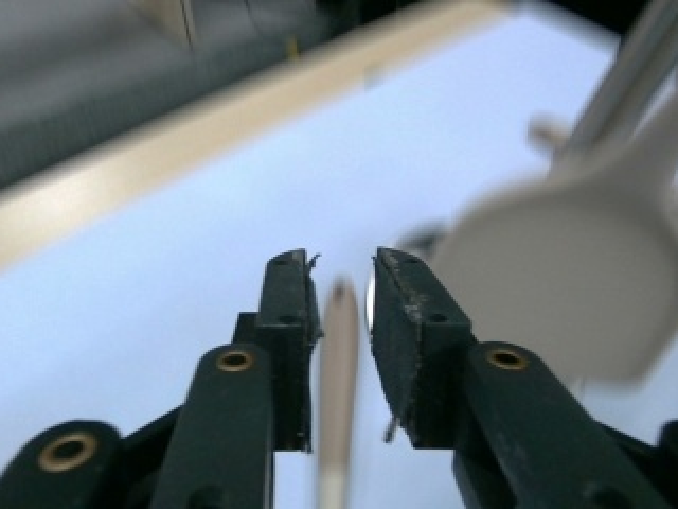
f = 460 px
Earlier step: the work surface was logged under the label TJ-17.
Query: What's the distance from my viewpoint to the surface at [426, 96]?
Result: 0.423 metres
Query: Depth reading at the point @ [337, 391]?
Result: 0.260 metres
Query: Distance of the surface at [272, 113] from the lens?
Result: 0.431 metres
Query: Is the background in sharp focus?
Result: No, the background is blurry, while the gripper is clearer.
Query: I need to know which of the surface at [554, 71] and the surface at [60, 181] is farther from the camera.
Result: the surface at [554, 71]
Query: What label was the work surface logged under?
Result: The work surface was logged under the label TJ-17.
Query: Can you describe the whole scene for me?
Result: Two dark gripper jaws reach in from the bottom over a pale bluish-white surface, with a slim tan object visible between them. On the right is a large blurry beige-grey object with a broad, flat shape, near a grey bar. A light wood-coloured edge runs diagonally along the far side of the surface, with a darker area beyond it.
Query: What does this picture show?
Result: It shows a dark two-fingered gripper over a pale surface, with a slim tan object between its jaws and a broad beige-grey object to the right.
